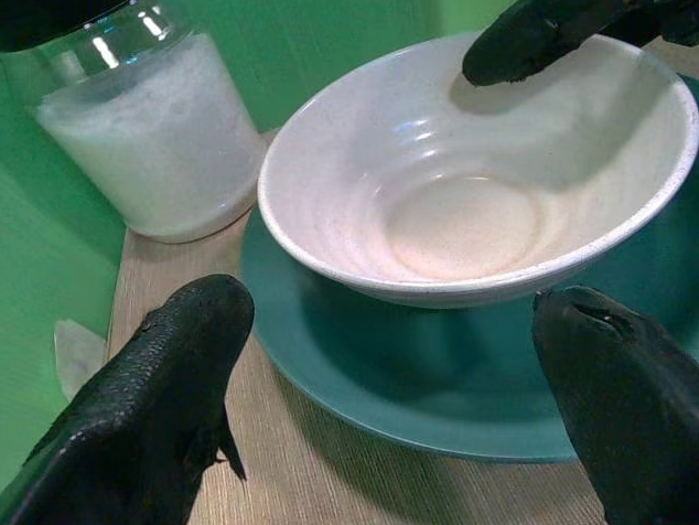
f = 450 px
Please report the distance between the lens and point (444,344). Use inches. I'd say 7.0 in.
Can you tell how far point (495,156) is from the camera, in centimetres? Somewhere near 23.0 cm.
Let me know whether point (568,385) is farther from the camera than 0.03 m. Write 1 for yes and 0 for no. 1
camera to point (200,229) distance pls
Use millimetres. Around 290 mm.
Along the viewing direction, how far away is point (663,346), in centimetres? Close to 6.7 cm.
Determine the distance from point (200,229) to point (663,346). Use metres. Approximately 0.267 m.
